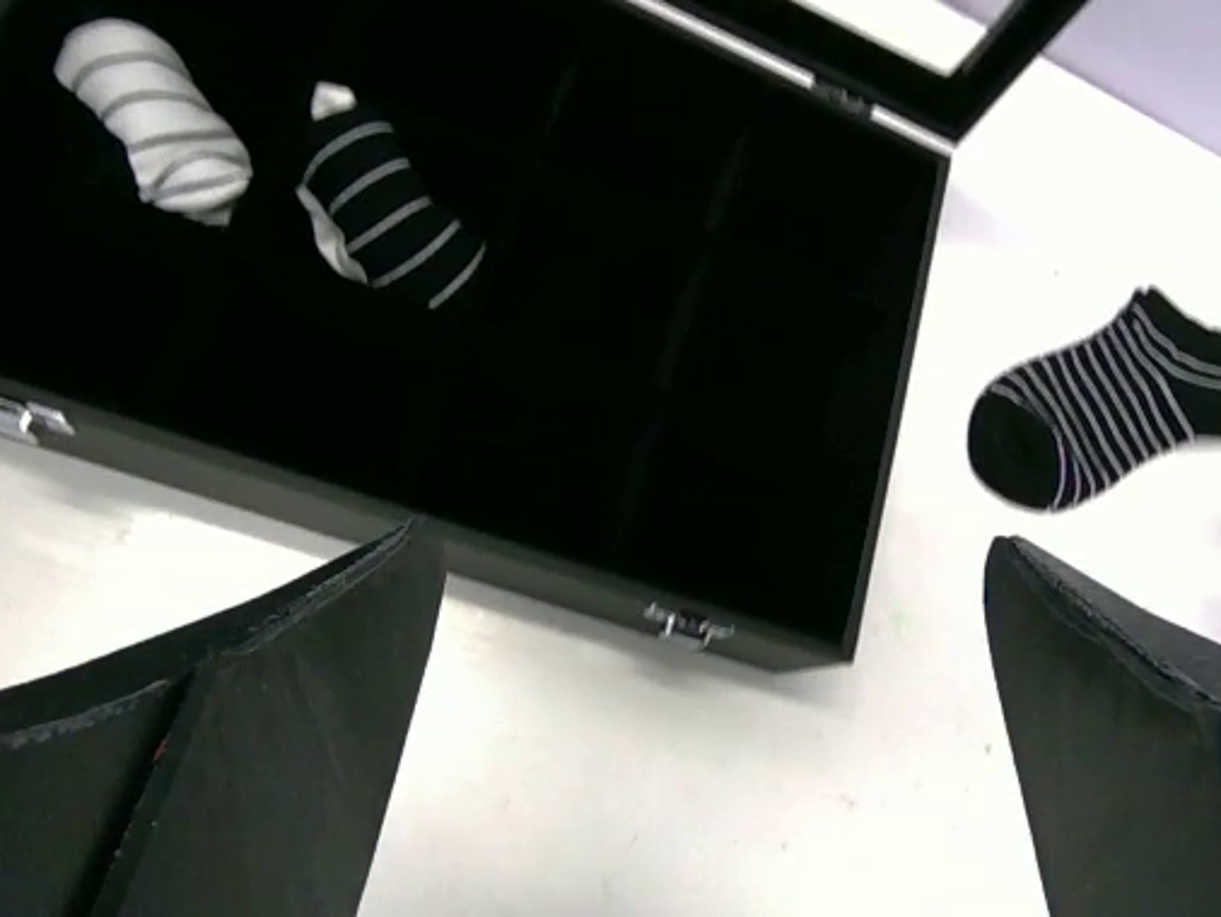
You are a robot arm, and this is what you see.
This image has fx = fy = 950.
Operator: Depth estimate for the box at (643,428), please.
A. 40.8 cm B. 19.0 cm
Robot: A
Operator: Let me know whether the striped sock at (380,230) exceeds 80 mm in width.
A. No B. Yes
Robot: A
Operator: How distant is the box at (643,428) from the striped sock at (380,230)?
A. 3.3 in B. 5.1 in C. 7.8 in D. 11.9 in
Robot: B
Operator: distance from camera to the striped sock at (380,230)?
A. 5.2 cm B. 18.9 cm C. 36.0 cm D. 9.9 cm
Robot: C
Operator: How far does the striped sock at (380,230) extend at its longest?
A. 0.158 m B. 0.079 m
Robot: B
